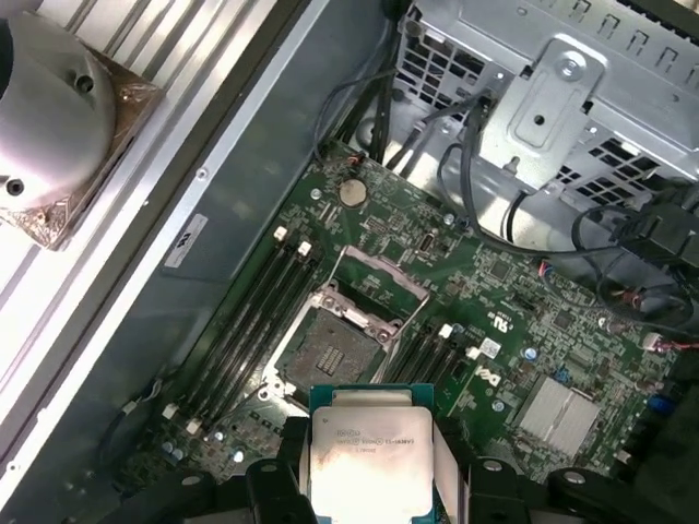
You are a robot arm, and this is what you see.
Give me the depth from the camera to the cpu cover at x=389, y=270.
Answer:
320 millimetres
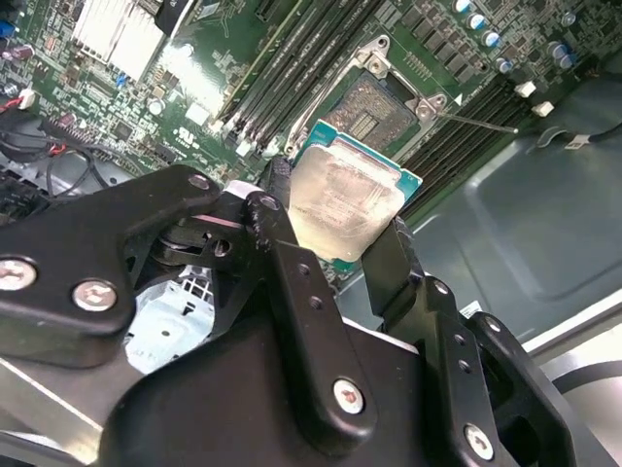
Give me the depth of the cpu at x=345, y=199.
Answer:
143 millimetres
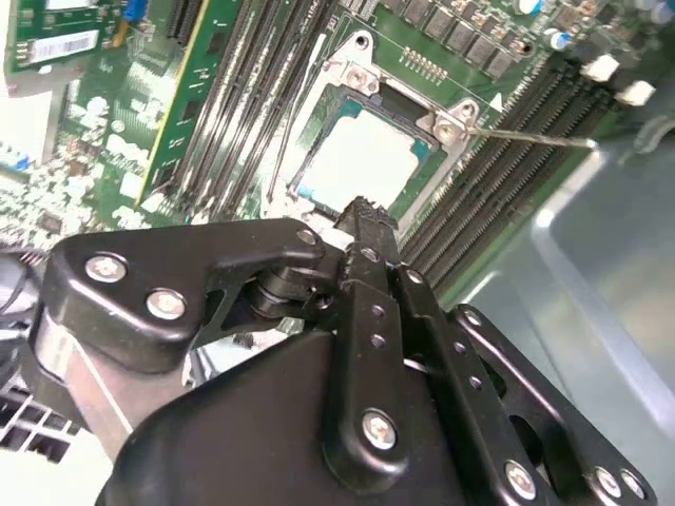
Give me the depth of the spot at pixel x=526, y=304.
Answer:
195 millimetres
